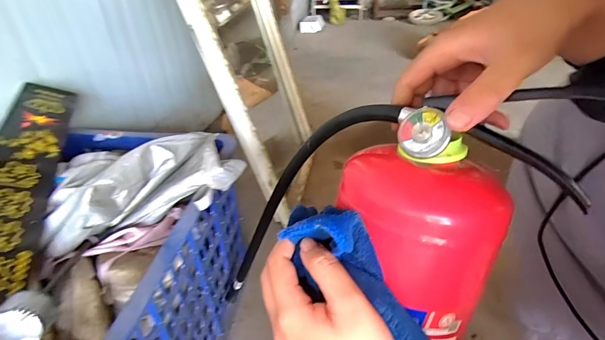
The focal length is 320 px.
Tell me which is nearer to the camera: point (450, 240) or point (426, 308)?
point (450, 240)

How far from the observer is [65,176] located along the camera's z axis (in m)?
0.407

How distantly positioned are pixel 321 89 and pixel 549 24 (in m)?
1.340

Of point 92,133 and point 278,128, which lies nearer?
point 92,133

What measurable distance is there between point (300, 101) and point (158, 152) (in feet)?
1.965

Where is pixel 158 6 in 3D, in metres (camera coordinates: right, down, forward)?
(-0.381, -0.434, 0.850)

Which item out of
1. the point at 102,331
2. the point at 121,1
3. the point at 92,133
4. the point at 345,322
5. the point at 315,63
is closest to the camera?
the point at 345,322

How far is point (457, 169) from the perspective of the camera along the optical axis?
0.233m

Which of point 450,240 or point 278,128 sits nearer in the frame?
point 450,240

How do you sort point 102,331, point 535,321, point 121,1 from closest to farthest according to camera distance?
point 102,331 < point 535,321 < point 121,1

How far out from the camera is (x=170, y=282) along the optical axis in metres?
0.373

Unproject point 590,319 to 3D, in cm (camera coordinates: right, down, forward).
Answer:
(37.6, 19.6, 41.9)

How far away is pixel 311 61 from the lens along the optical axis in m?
2.022

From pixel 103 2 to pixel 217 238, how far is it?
0.673m

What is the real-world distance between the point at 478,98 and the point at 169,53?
0.975 m

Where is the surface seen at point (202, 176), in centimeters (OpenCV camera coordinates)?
(-11.5, 0.8, 37.1)

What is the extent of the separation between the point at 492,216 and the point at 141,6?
3.056 ft

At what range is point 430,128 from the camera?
22.3 cm

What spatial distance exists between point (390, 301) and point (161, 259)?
226mm

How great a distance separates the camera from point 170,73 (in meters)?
1.005

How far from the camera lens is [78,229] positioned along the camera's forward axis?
344 mm

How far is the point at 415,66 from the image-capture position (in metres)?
0.243

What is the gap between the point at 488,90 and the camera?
0.191 m
